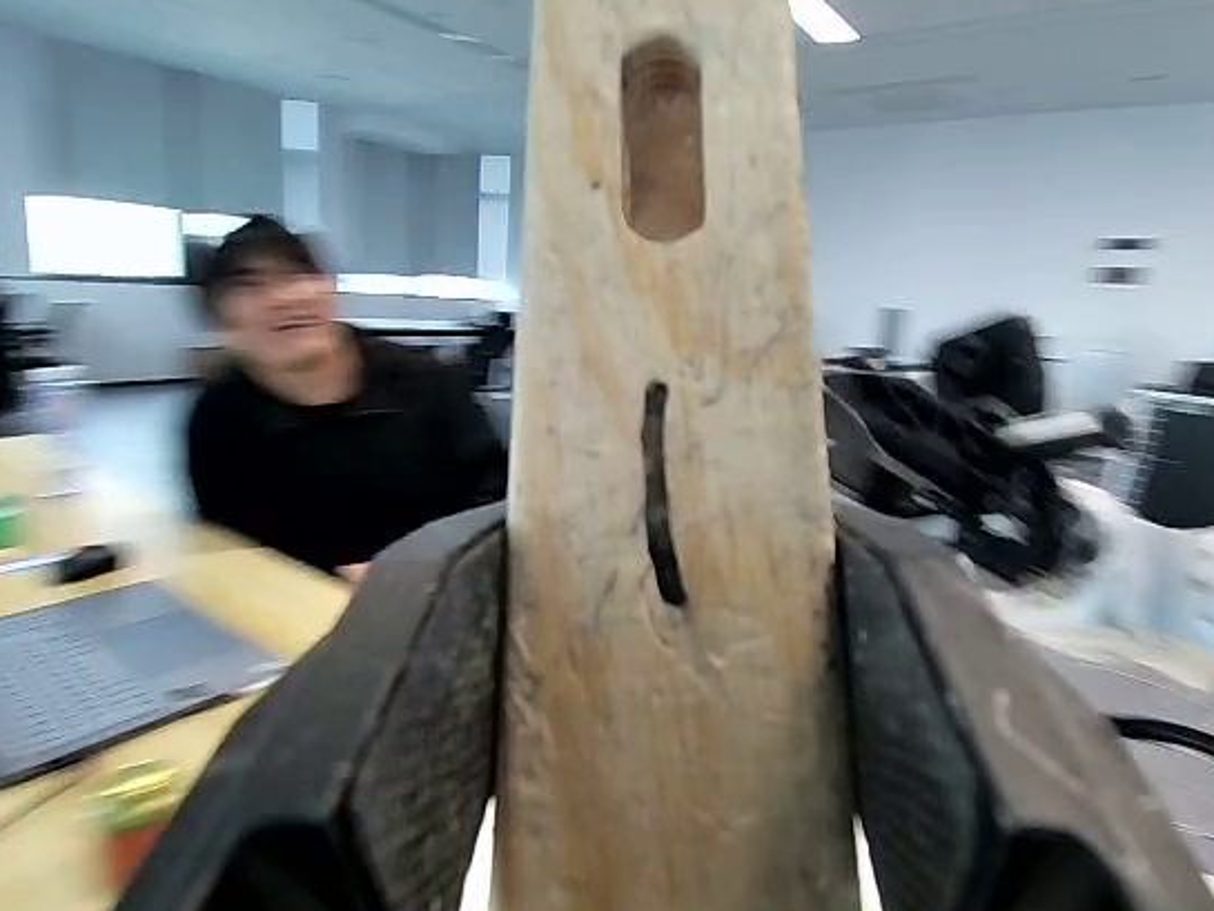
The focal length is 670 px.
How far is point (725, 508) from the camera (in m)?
0.08
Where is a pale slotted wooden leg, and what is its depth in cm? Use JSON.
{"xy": [676, 802], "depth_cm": 7.6}
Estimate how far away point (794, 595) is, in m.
0.08
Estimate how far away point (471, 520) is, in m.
0.08
